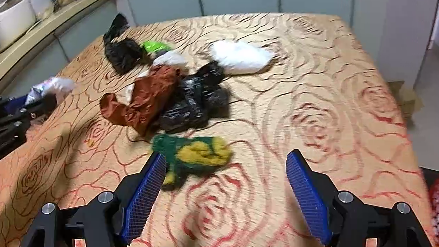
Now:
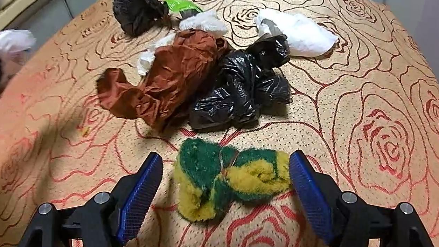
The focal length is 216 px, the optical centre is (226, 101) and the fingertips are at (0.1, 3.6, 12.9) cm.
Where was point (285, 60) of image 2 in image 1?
[220, 78]
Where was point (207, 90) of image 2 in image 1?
[171, 104]
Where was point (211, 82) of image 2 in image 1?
[173, 99]
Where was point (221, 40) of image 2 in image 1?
[179, 69]
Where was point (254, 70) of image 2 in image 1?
[200, 87]
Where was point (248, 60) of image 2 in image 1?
[195, 81]
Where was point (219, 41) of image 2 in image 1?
[178, 71]
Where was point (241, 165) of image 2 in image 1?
[185, 145]
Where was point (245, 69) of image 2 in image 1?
[192, 87]
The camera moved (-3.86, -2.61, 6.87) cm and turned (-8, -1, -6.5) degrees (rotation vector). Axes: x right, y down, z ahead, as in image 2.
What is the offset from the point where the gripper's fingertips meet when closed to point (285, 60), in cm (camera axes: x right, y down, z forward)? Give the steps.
Match in image 1: (220, 78)
Lens distortion: small
Corrected for the turn = (220, 78) rotated by (8, 1, 6.5) degrees = (228, 47)
Parallax in x = 228 - 285 = -57 px
Pixels from centre = 228 - 226 = 2 px
Depth = (focal length * move right - pixels from centre * move ahead) / parallax = (216 * (-3.86) - 2 * 6.87) / (-57) = (-833.76 - 13.74) / (-57) = -847.5 / (-57) = 14.9 cm
Right of the camera = (x - centre x) * depth / focal length = (285 - 226) * 14.9 / 216 = 4.1 cm
Down from the camera = (y - centre y) * depth / focal length = (60 - 101) * 14.9 / 216 = -2.8 cm
Offset = (right, down, depth) - fingertips = (4.1, -2.8, 14.9) - (0.1, 3.6, 12.9) = (4.0, -6.4, 2.0) cm
Would closing now pinch that exact spot? no
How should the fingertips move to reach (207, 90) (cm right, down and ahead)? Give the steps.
Match in image 1: (171, 104)
Lens distortion: small
Corrected for the turn = (171, 104) rotated by (8, 1, 6.5) degrees = (176, 68)
Parallax in x = 176 - 207 = -31 px
Pixels from centre = 176 - 226 = -50 px
Depth = (focal length * move right - pixels from centre * move ahead) / parallax = (216 * (-3.86) - (-50) * 6.87) / (-31) = (-833.76 - (-343.5)) / (-31) = -490.26 / (-31) = 15.8 cm
Right of the camera = (x - centre x) * depth / focal length = (207 - 226) * 15.8 / 216 = -1.4 cm
Down from the camera = (y - centre y) * depth / focal length = (90 - 101) * 15.8 / 216 = -0.8 cm
Offset = (right, down, depth) - fingertips = (-1.4, -0.8, 15.8) - (0.1, 3.6, 12.9) = (-1.5, -4.4, 2.9) cm
Would closing now pinch that exact spot? no
